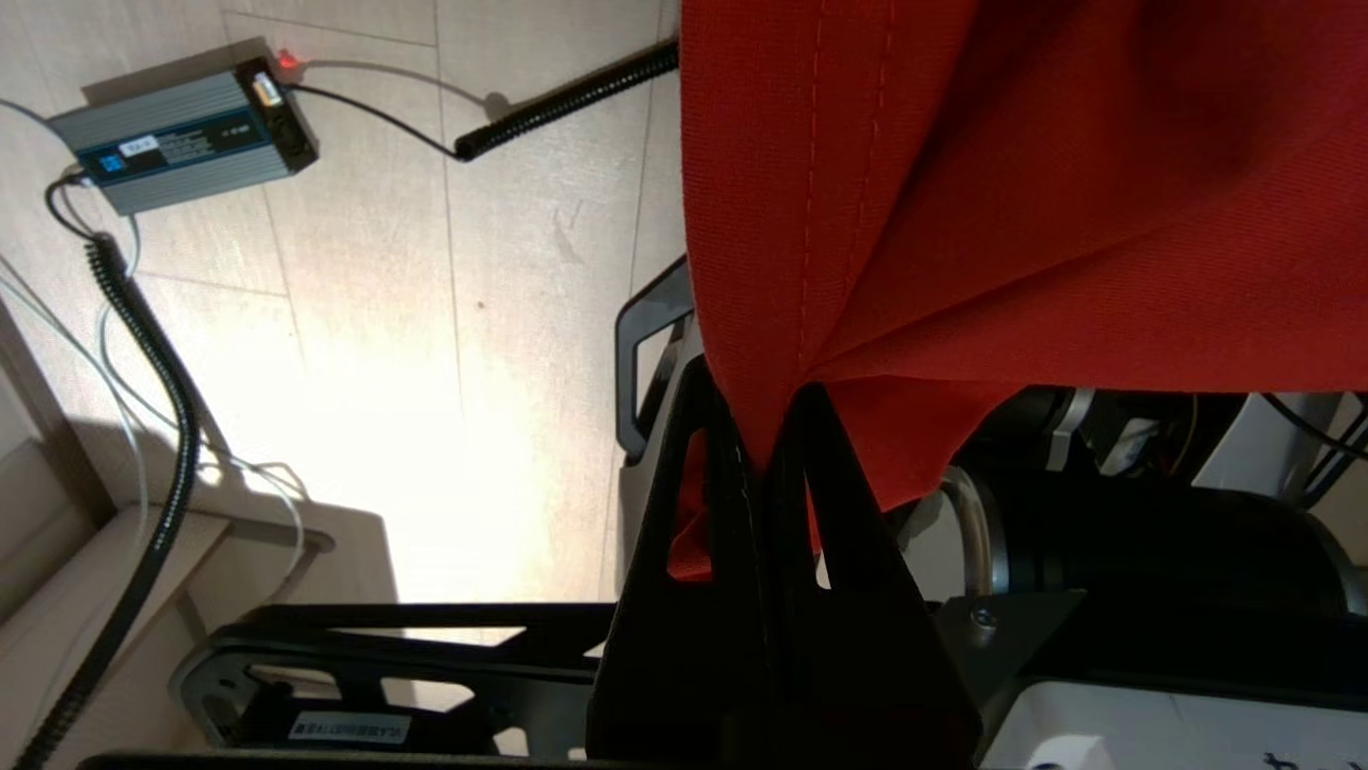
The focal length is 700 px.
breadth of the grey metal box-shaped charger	11.7 cm
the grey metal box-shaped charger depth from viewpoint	73.1 cm
